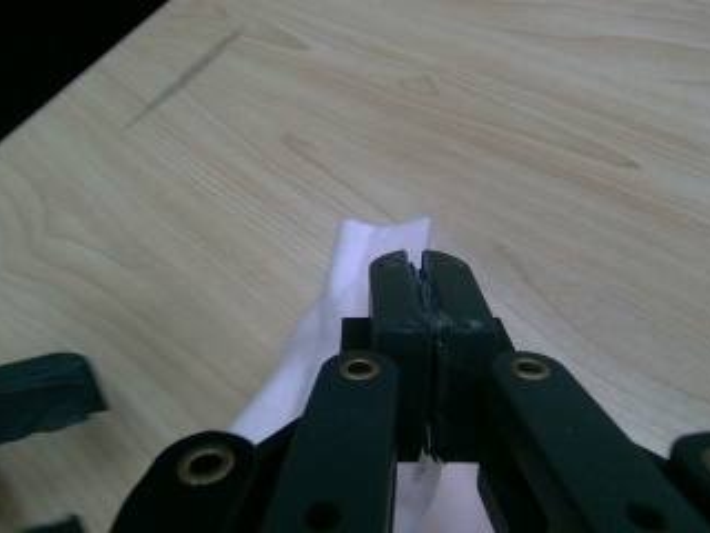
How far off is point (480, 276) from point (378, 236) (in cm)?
4.3

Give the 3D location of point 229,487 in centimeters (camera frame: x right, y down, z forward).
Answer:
(-1.4, 2.5, 5.4)

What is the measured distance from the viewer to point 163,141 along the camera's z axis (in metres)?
0.26

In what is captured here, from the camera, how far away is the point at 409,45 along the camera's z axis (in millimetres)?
242

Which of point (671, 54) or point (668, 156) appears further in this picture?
point (671, 54)

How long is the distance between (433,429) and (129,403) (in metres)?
0.15

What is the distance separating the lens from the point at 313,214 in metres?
0.21

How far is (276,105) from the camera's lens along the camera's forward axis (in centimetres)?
24.7

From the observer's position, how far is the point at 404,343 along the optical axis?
0.262ft

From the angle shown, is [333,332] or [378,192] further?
[378,192]

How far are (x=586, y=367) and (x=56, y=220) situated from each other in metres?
0.25

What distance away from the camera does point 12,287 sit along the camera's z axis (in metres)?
0.23

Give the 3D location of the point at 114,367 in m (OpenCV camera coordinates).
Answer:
(-0.097, 0.041, 0.198)

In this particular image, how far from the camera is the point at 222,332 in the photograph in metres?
0.19

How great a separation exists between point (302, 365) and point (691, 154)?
164 mm

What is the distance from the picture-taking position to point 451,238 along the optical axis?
18.5 cm

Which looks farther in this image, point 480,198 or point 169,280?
point 169,280
